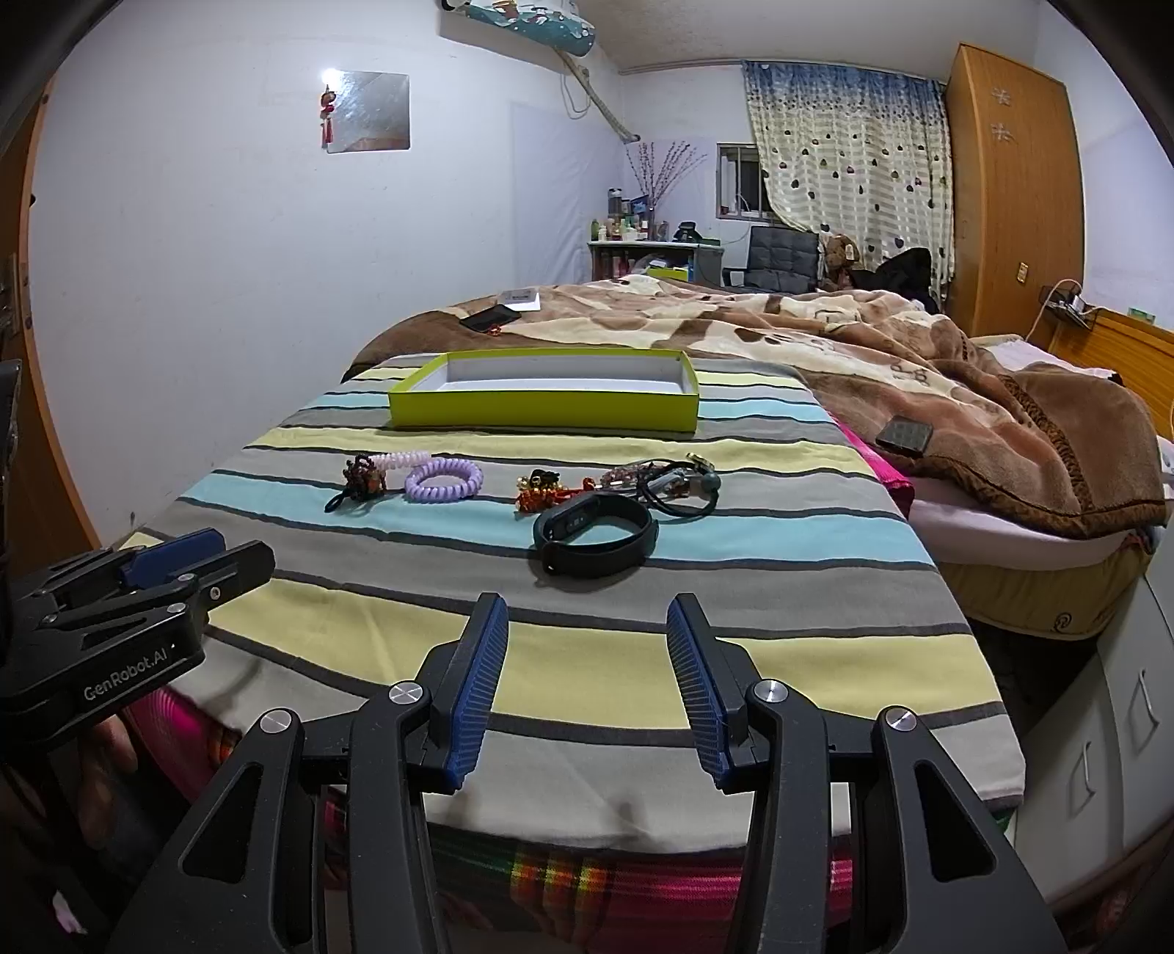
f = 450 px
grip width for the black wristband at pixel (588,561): 0.062 metres
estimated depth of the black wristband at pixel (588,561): 0.214 metres
